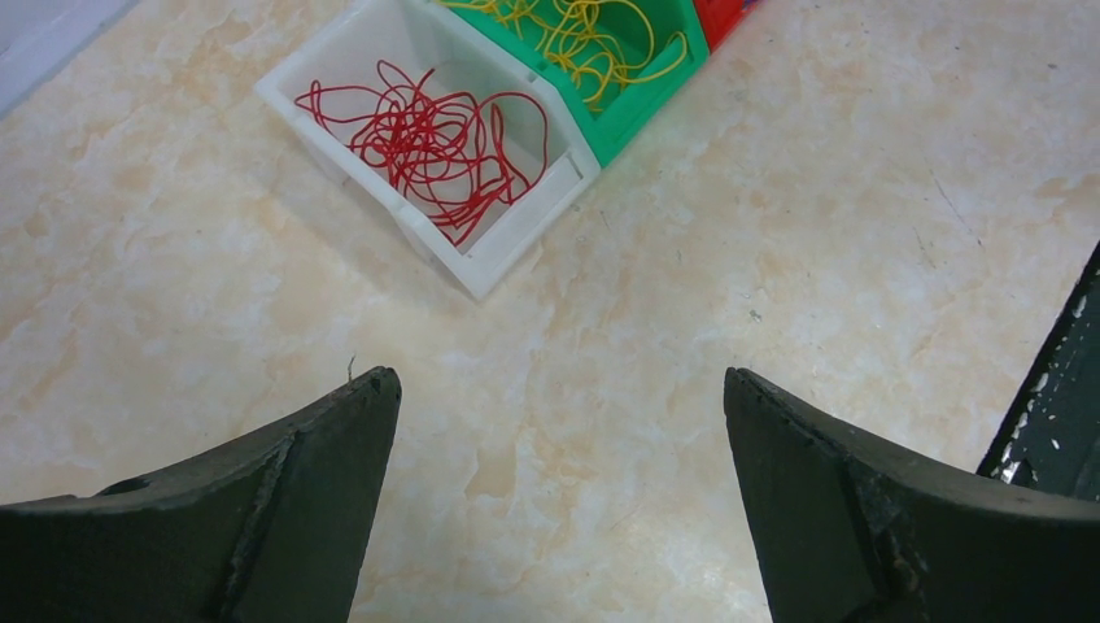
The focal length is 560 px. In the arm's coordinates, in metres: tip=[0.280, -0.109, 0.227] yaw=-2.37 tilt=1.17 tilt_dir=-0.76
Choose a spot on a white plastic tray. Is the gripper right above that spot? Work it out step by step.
White plastic tray: pixel (410, 33)
Where the gripper would land: (584, 443)
Offset right in the picture ≈ -0.113 m
Offset up in the picture ≈ 0.265 m
Picture right, in the arm's axes = (cos(yaw), sin(yaw)) = (cos(-2.37), sin(-2.37)) = (-0.717, -0.697)
Picture up, in the arm's axes = (-sin(yaw), cos(yaw)) = (0.697, -0.717)
Move = offset right * picture right + offset up * picture up = -0.113 * (-0.717, -0.697) + 0.265 * (0.697, -0.717) = (0.266, -0.111) m
New position = tip + move = (0.280, -0.109) + (0.266, -0.111) = (0.546, -0.220) m
Distance to move = sqrt(0.266^2 + (-0.111)^2) = 0.288 m
Lined up (within 0.02 m)? 0.288 >= 0.02, so no
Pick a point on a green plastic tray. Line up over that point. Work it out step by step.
Green plastic tray: pixel (612, 126)
Where the gripper would land: (584, 443)
Offset right in the picture ≈ 0.021 m
Offset up in the picture ≈ 0.200 m
Picture right, in the arm's axes = (cos(yaw), sin(yaw)) = (cos(-2.37), sin(-2.37)) = (-0.717, -0.697)
Picture up, in the arm's axes = (-sin(yaw), cos(yaw)) = (0.697, -0.717)
Move = offset right * picture right + offset up * picture up = 0.021 * (-0.717, -0.697) + 0.200 * (0.697, -0.717) = (0.124, -0.158) m
New position = tip + move = (0.280, -0.109) + (0.124, -0.158) = (0.404, -0.267) m
Distance to move = sqrt(0.124^2 + (-0.158)^2) = 0.201 m
Lined up before the move (within 0.02 m)? 0.201 >= 0.02, so no
